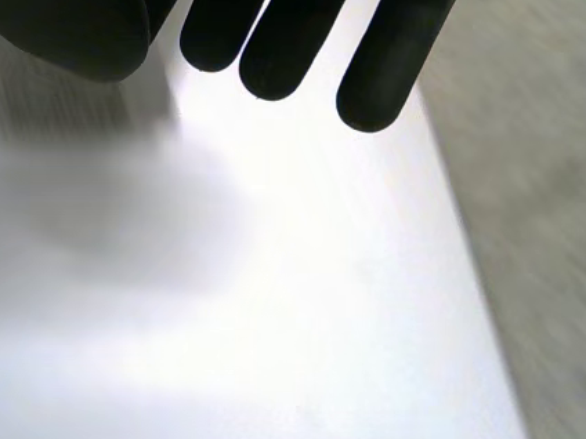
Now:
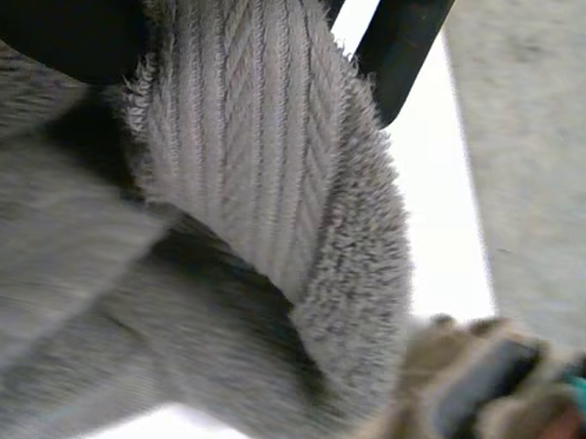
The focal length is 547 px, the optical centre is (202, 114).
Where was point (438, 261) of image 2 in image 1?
out of view
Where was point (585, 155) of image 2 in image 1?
out of view
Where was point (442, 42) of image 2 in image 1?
[504, 370]
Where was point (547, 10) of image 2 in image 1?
out of view
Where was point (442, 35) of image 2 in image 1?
[503, 360]
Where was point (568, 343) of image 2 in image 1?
out of view
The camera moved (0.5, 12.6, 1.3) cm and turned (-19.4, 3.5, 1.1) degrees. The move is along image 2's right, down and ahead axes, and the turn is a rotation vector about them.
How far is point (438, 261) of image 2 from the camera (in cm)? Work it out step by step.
In image 1: out of view, so can't triangulate
Depth ≈ 41.6 cm
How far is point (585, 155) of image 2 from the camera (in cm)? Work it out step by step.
In image 1: out of view, so can't triangulate
Depth ≈ 48.5 cm
